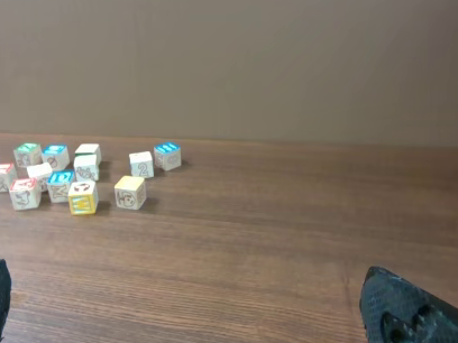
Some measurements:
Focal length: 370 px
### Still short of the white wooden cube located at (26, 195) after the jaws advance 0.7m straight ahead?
Nope.

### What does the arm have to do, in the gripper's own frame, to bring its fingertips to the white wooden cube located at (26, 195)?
Left by 206mm, down by 173mm and forward by 324mm.

